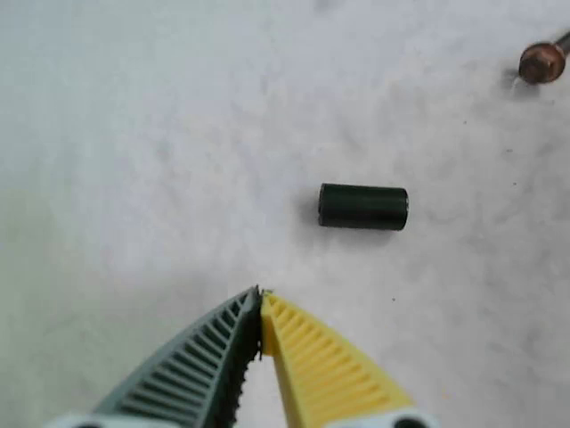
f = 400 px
Query: Give me the depth of pixel <208, 16>. Give it in centimeters.
Result: 20.8
Query: How far would I have to move to get from pixel <56, 174> to pixel <28, 292> in a straight line? Give it in centimeters.
Result: 5.2
Query: Judging from the image, how far is pixel <239, 316> from pixel <472, 318>? Give it in centimeters.
Result: 9.5
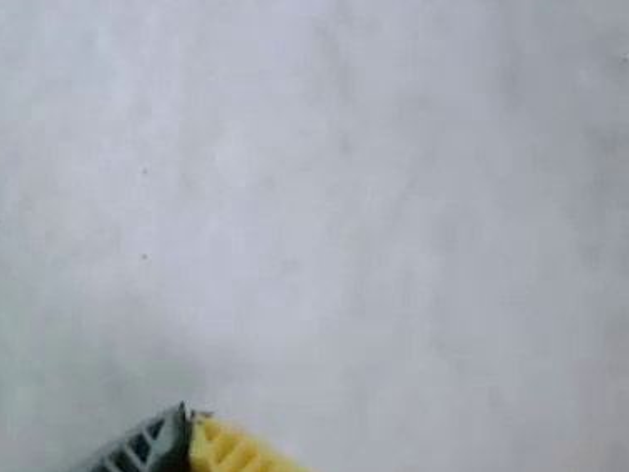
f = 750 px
Query: Give me the depth of pixel <364, 274>. Give it in centimeters.
Result: 14.9
Query: How far would I have to move to get from pixel <135, 331> to pixel <432, 65> in a straight line? Give it in centimeters.
Result: 8.1
Query: Judging from the image, how far is pixel <336, 269> from pixel <364, 274>? Give it in centimeters.
Result: 0.6
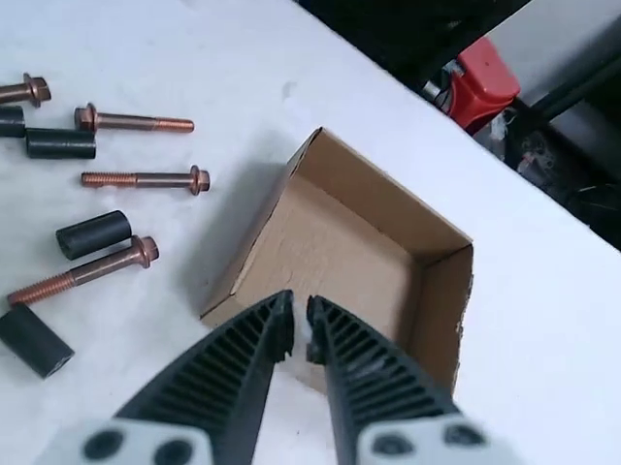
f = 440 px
Query: Give me the depth of pixel <155, 238>. Give it in centimeters.
Result: 25.7
Query: How far would I have to move to get from pixel <28, 391> to pixel <476, 181> in a straight line? Give it in centimeters.
Result: 39.6
Query: Judging from the image, how far is pixel <591, 195> from pixel <155, 238>? Give it in centimeters.
Result: 176.4
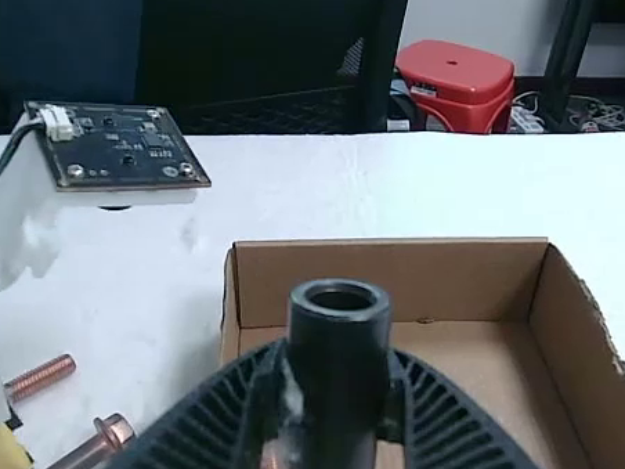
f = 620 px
Query: Give me the depth of pixel <502, 234>. Give it in centimeters.
Result: 36.4
Query: How far would I have to move to get from pixel <553, 437> to pixel <235, 433> in a straight line? Give it in centimeters.
Result: 19.3
Query: Judging from the image, how far is pixel <502, 234> from pixel <275, 374>? Give it in centimeters.
Result: 27.3
